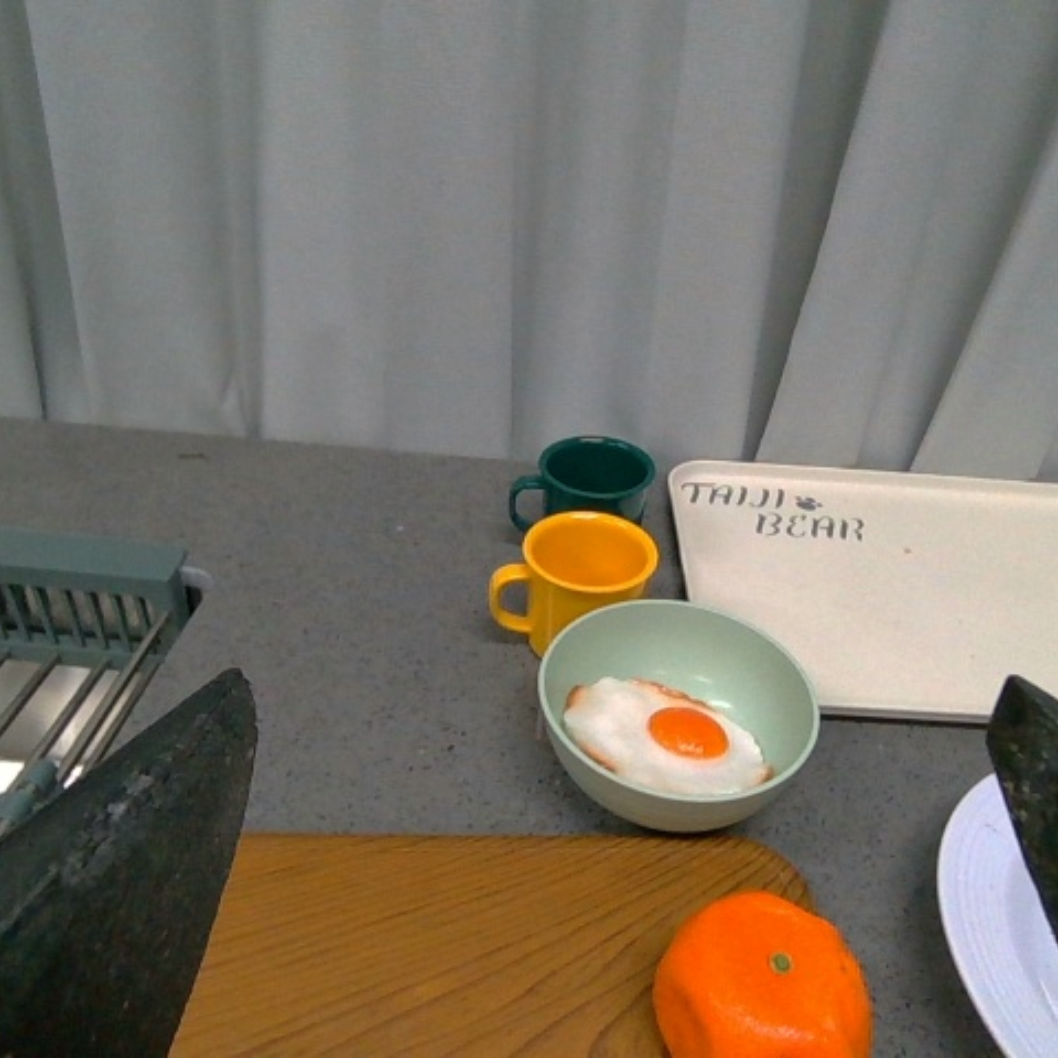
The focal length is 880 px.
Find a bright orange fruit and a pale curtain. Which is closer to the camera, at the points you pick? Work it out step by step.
Bright orange fruit: at (761, 975), depth ≈ 29.3 cm
Pale curtain: at (494, 199), depth ≈ 60.5 cm
Compare the depths: 29.3 < 60.5
Closer: bright orange fruit
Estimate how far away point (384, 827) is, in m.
0.416
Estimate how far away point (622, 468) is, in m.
0.600
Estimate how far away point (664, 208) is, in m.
0.600
